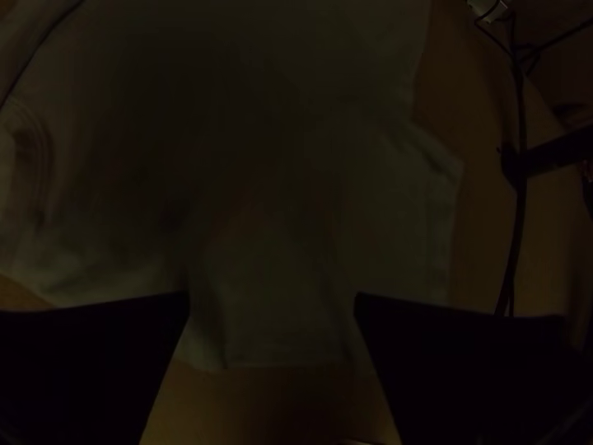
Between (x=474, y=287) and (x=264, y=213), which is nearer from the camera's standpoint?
(x=264, y=213)

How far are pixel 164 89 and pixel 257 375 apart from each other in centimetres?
18.3

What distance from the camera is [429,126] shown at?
0.672 ft

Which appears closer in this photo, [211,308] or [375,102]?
[211,308]

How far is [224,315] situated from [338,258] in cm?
7.1

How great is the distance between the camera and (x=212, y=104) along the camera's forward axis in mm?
160

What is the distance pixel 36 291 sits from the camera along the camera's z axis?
0.11 metres

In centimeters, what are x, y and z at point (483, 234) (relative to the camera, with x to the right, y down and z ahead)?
(15.9, 0.9, 20.4)

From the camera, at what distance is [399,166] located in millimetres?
186

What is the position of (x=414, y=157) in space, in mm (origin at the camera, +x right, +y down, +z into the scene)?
(86, -47, 191)

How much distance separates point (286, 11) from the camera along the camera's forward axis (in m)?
0.19

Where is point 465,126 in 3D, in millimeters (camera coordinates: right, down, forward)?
(159, -89, 221)

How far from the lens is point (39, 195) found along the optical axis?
0.12m

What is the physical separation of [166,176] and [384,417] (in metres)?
0.21

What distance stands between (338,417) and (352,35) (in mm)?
288

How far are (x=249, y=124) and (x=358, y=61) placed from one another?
110 mm

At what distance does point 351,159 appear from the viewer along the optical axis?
176mm

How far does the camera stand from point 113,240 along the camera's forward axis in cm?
13.1

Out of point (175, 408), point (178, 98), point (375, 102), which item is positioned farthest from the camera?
point (375, 102)

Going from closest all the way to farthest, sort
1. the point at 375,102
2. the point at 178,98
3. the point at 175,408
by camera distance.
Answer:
the point at 175,408 → the point at 178,98 → the point at 375,102

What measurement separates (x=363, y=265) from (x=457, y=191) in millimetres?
107

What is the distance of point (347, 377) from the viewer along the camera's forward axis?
0.15 meters

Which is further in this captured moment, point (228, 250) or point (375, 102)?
point (375, 102)
